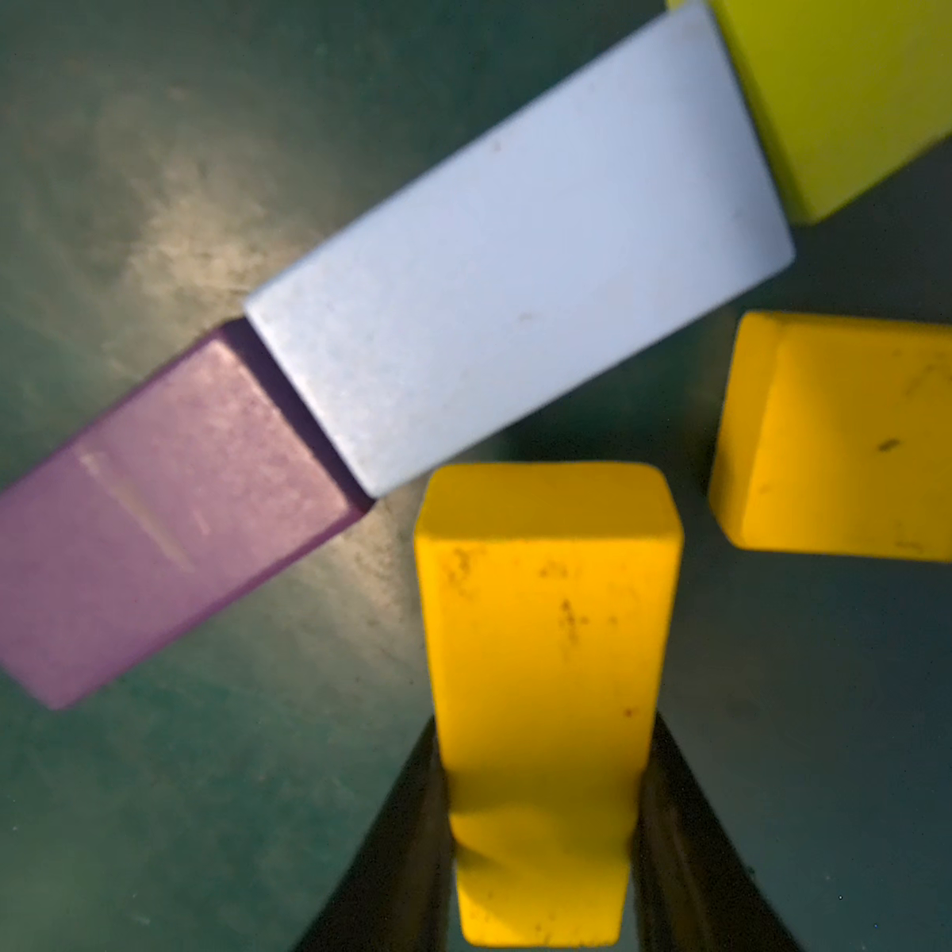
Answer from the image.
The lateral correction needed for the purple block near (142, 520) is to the left.
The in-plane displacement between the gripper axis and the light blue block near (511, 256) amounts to 0.1 inches left and 3.1 inches up.
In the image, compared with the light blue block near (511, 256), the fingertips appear lower.
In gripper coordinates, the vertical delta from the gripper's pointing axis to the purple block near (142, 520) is 1.9 inches up.
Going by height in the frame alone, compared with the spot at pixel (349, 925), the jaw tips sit higher.
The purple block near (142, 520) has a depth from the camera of 2.9 inches.
